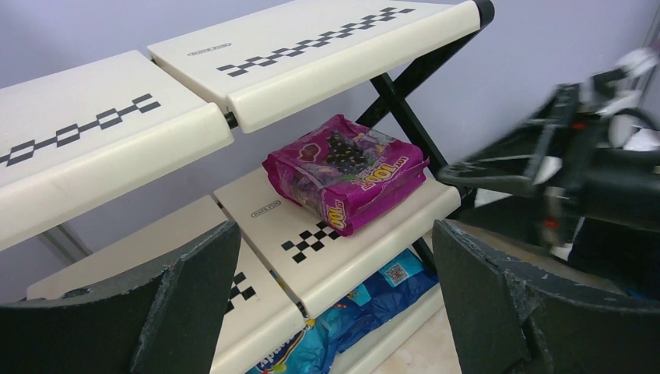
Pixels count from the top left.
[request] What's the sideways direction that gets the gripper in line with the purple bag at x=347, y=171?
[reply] right
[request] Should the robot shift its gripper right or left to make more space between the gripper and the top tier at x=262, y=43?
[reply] right
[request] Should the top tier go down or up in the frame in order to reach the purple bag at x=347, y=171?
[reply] down
